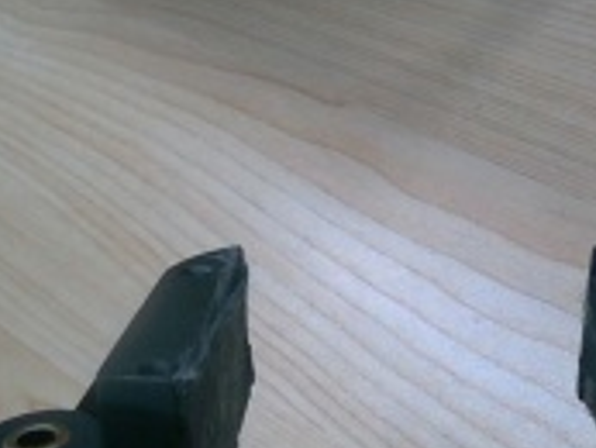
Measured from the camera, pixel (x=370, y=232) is 207 millimetres away.
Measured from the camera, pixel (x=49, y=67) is 307 millimetres away.
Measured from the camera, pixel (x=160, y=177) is 250 millimetres away.
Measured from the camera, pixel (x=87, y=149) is 270 millimetres away.
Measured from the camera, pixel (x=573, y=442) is 157 millimetres away.
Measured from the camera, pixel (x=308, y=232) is 215 millimetres away.
